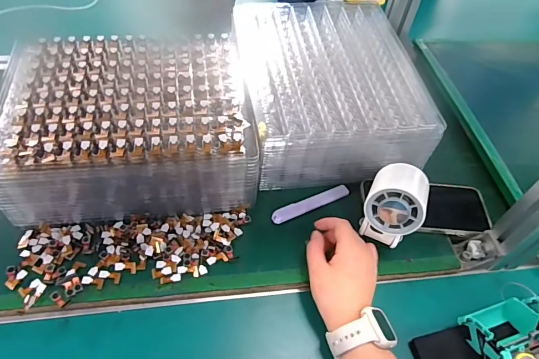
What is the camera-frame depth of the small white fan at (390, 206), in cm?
44.9
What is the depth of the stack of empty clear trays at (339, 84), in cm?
56.4
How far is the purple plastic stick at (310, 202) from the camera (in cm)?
49.6
